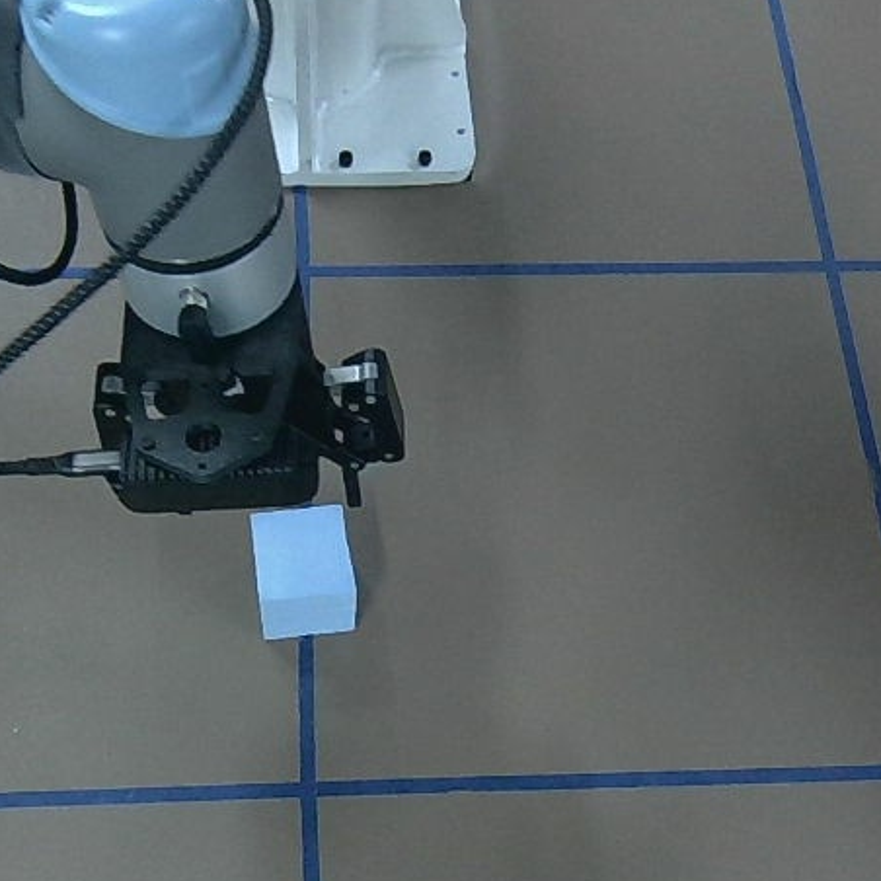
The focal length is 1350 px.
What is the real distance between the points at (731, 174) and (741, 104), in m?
0.072
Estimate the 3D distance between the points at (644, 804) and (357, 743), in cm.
18.3
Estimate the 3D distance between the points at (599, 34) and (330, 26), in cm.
26.5
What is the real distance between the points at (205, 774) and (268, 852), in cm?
6.5
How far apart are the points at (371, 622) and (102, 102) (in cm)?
46.7
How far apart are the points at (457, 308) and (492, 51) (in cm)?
25.1
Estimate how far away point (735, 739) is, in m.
0.861
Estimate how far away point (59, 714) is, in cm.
84.4
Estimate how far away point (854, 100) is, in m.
1.100
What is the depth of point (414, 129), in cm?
103.9
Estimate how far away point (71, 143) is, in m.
0.479
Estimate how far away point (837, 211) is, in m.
1.051
